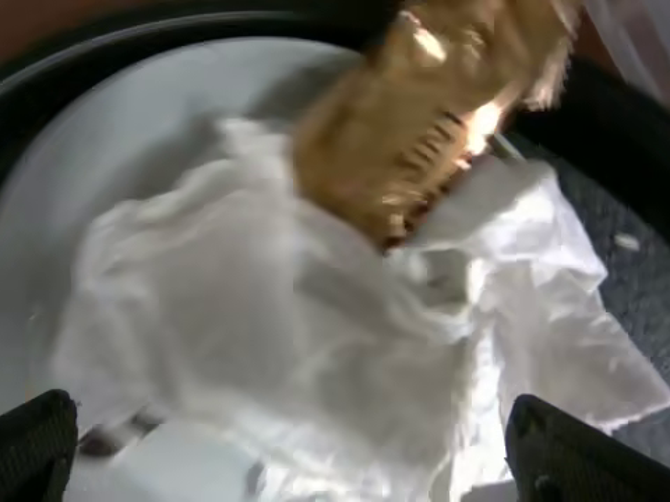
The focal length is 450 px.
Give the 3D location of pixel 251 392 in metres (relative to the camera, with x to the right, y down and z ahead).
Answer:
(-0.023, 0.040, 0.125)

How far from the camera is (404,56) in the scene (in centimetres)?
11.8

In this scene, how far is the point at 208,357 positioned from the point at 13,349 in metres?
0.092

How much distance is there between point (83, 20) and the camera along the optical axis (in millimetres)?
152

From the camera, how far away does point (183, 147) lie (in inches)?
5.71

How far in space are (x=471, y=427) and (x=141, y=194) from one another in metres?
0.123

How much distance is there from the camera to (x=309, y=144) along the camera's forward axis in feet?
0.409

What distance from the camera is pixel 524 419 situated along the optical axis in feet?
0.303

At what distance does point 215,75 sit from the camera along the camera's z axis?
0.456 feet

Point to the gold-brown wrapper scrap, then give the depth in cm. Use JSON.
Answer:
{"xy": [426, 112], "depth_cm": 11.9}

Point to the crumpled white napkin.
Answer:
(307,335)

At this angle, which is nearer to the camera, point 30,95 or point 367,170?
point 367,170

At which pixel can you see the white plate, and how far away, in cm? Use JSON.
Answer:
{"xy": [43, 225], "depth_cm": 15.3}

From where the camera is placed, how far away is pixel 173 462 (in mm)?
160

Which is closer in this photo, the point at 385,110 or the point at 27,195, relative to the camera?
the point at 385,110

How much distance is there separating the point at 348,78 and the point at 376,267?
5.1 centimetres

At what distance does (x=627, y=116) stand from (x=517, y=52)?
35 mm

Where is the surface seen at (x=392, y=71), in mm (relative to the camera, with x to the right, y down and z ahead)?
(15, -46, 119)

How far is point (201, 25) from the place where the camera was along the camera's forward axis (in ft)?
0.457
